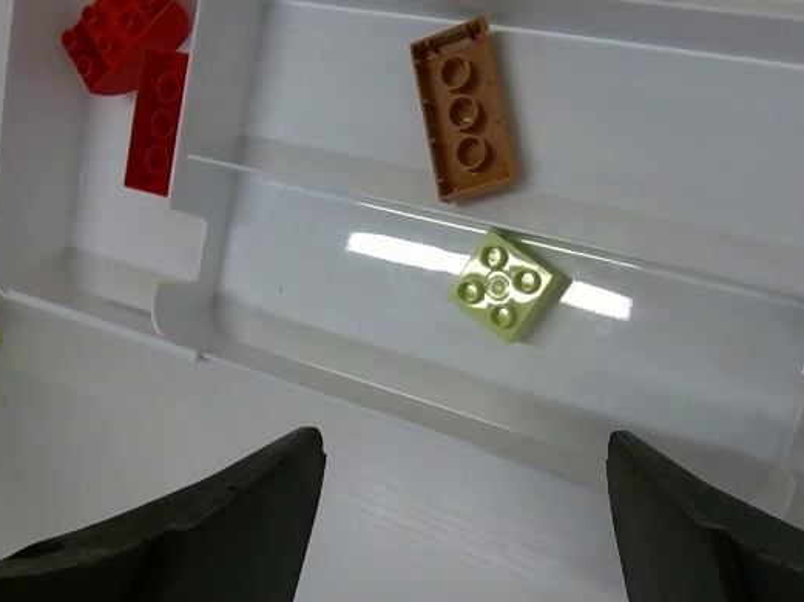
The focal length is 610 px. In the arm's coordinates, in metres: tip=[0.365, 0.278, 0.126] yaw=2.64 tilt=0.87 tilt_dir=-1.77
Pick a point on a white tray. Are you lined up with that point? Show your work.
White tray: at (713, 153)
Going straight down, the gripper lands at: (557, 402)
Gap right in the picture ≈ 0.057 m
Gap up in the picture ≈ 0.093 m
Picture right, in the arm's axes = (cos(yaw), sin(yaw)) = (cos(2.64), sin(2.64)) = (-0.877, 0.481)
Picture up, in the arm's axes = (-sin(yaw), cos(yaw)) = (-0.481, -0.877)
Move = gap right * picture right + gap up * picture up = 0.057 * (-0.877, 0.481) + 0.093 * (-0.481, -0.877) = (-0.095, -0.054) m
New position = tip + move = (0.365, 0.278) + (-0.095, -0.054) = (0.270, 0.224) m
Distance to move = sqrt((-0.095)^2 + (-0.054)^2) = 0.109 m
Lined up (within 0.02 m)? 0.109 >= 0.02, so no
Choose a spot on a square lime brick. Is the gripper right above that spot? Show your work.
Square lime brick: at (505, 289)
Going straight down, the gripper lands at: (557, 402)
Gap right in the picture ≈ -0.015 m
Gap up in the picture ≈ 0.044 m
Picture right, in the arm's axes = (cos(yaw), sin(yaw)) = (cos(2.64), sin(2.64)) = (-0.877, 0.481)
Picture up, in the arm's axes = (-sin(yaw), cos(yaw)) = (-0.481, -0.877)
Move = gap right * picture right + gap up * picture up = -0.015 * (-0.877, 0.481) + 0.044 * (-0.481, -0.877) = (-0.008, -0.046) m
New position = tip + move = (0.365, 0.278) + (-0.008, -0.046) = (0.357, 0.232) m
Distance to move = sqrt((-0.008)^2 + (-0.046)^2) = 0.047 m
Lined up (within 0.02 m)? 0.047 >= 0.02, so no
